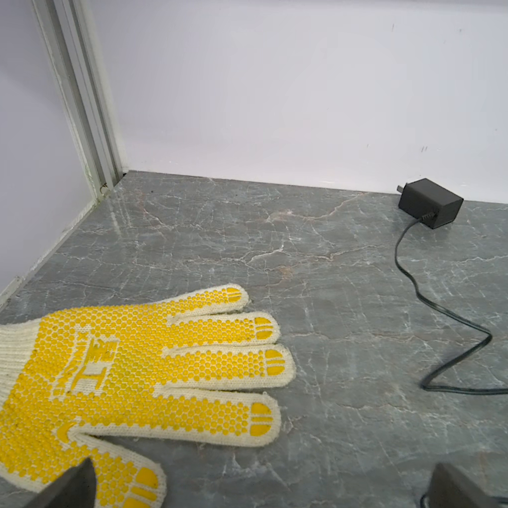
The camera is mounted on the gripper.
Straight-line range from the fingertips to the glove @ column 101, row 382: 6.1 inches.
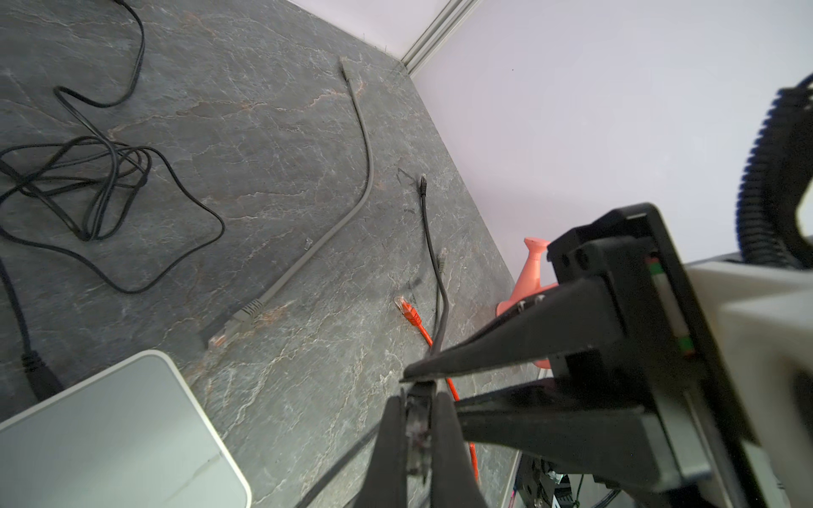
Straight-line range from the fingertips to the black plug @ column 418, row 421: 0.4 inches.
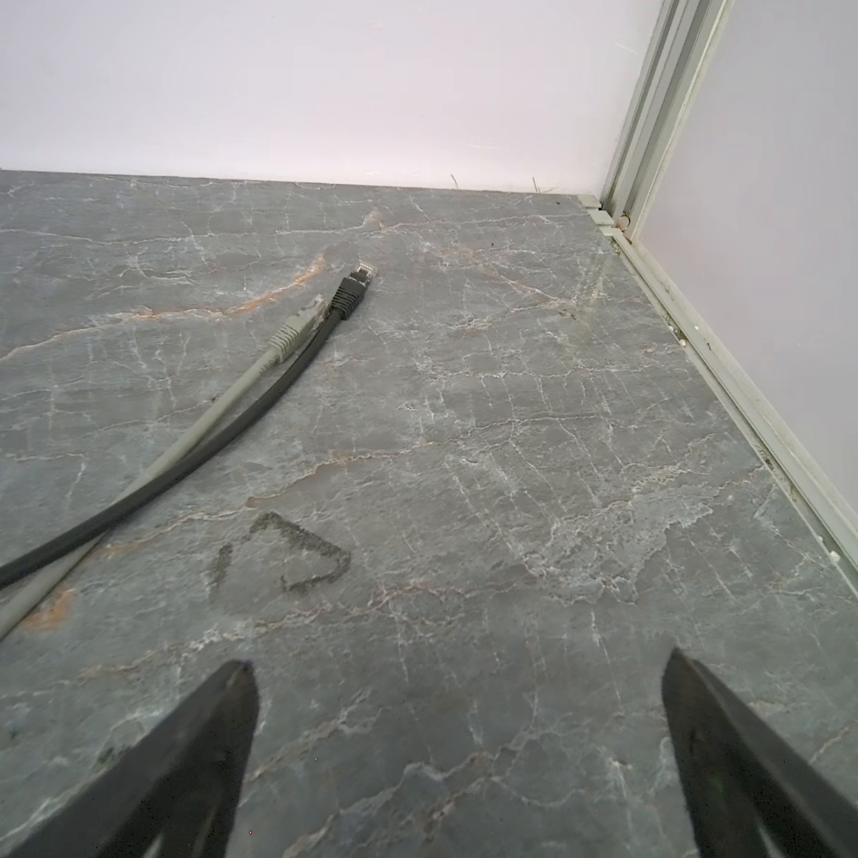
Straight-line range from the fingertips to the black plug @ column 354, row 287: 9.0 inches.
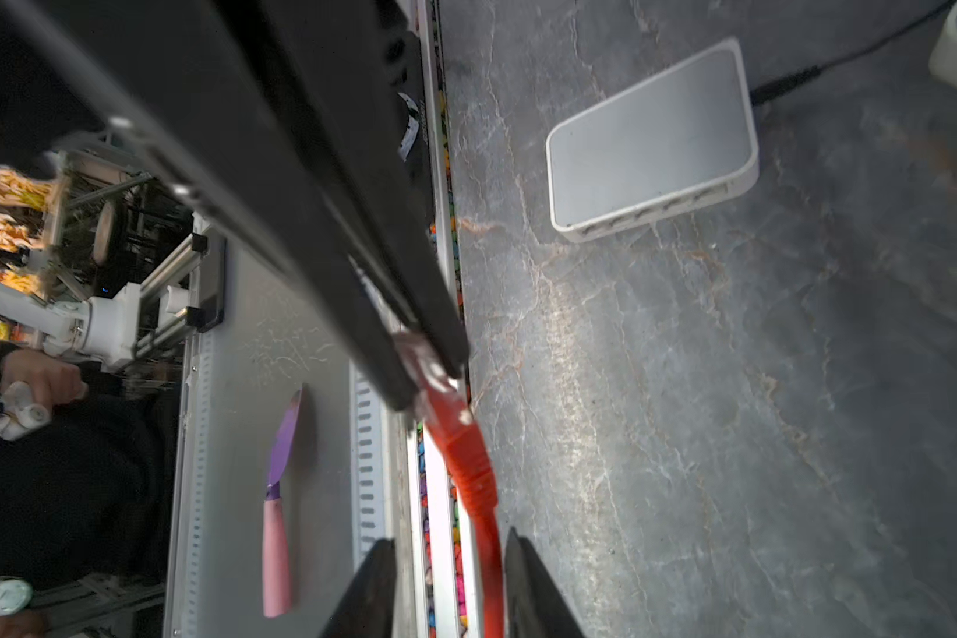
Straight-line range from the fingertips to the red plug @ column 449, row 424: 1.4 inches.
